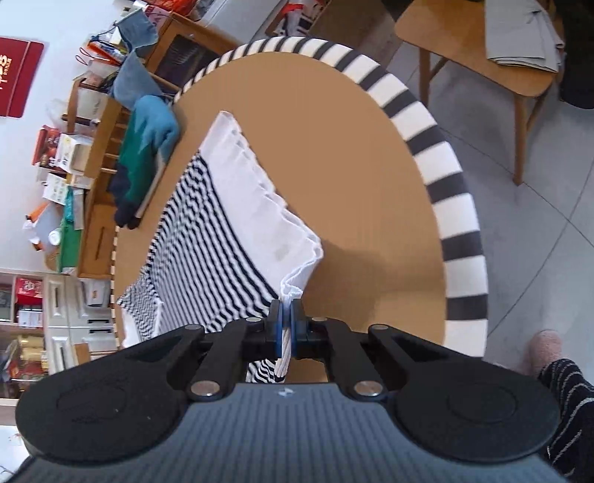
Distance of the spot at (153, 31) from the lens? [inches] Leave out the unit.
23.8
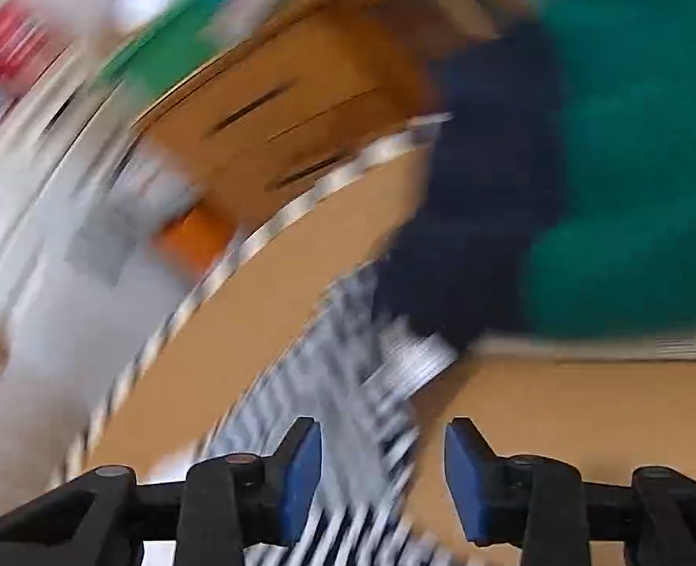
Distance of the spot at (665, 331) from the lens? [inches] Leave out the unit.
7.9
